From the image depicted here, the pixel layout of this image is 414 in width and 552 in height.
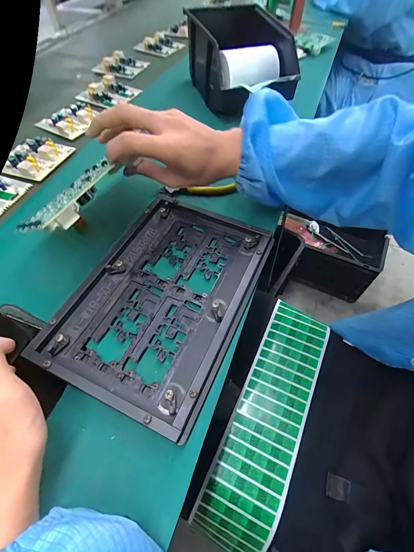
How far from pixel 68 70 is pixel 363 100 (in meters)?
1.04

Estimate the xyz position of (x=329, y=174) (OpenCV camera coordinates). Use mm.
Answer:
(145, -120, 337)

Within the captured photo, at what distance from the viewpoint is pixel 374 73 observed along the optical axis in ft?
3.37

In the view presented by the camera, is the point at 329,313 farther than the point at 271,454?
Yes

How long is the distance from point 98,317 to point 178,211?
0.18 metres

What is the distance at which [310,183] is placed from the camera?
35.0cm

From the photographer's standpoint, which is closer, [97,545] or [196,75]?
[97,545]

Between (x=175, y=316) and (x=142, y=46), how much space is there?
29.97 inches

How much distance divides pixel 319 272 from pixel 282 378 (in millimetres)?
763

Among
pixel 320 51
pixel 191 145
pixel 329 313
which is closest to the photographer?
pixel 191 145

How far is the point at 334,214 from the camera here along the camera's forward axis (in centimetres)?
39.3

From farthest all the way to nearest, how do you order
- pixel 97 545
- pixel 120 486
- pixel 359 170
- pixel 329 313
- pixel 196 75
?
1. pixel 329 313
2. pixel 196 75
3. pixel 359 170
4. pixel 120 486
5. pixel 97 545

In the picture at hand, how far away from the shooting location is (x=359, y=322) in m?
0.42

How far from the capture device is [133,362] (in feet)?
0.93

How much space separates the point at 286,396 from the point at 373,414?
0.11m

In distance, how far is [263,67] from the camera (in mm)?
507

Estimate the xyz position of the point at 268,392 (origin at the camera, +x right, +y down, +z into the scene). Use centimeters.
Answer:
(9.4, 17.8, 43.5)

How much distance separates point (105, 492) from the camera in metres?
0.22

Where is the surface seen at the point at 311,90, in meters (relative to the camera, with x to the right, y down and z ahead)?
(0.273, -0.485, 0.744)

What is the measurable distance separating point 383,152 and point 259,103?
14.9 cm

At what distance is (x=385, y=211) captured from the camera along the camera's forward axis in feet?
1.16

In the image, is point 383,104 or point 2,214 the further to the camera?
point 2,214

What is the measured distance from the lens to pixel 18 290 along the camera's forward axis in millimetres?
335
